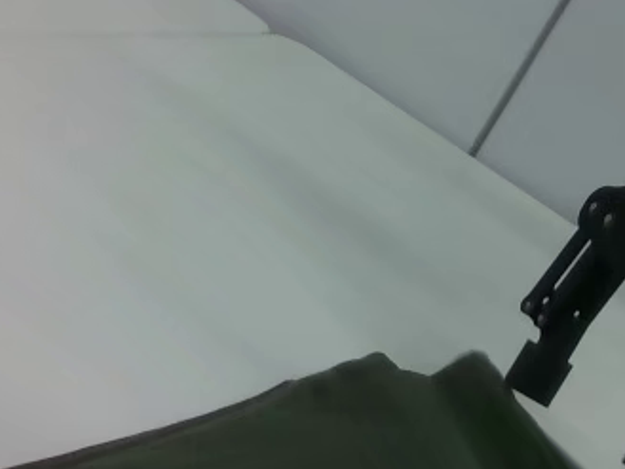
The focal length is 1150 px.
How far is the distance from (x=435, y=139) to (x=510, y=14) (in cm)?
9.8

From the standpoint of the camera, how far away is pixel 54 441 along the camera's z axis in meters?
0.338

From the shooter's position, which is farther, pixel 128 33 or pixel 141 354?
pixel 128 33

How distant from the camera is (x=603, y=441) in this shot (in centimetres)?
52.3

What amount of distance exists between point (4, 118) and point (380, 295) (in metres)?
0.186

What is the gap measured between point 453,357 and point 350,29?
374 mm

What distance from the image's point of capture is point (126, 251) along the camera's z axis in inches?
17.99

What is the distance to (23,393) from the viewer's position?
13.79 inches

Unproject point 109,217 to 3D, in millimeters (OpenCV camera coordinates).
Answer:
(-83, -7, 475)

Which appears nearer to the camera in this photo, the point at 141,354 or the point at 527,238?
the point at 141,354

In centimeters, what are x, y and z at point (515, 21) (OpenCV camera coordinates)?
(13.7, -14.4, 78.2)

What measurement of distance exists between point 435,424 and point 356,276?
11.7 centimetres

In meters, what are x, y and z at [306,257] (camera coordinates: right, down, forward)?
(-0.003, 0.011, 0.535)

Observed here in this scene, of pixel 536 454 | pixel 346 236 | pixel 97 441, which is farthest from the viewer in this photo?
pixel 346 236

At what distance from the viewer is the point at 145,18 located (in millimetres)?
721

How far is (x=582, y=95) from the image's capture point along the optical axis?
30.44 inches

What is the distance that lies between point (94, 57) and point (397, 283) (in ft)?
0.671

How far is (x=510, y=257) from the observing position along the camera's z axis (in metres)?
0.674

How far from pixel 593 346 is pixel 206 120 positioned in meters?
0.242

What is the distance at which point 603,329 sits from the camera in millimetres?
649

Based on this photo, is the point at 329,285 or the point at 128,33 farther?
the point at 128,33

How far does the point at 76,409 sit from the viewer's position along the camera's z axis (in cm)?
35.6

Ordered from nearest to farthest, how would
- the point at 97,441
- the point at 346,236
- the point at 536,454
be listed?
1. the point at 97,441
2. the point at 536,454
3. the point at 346,236
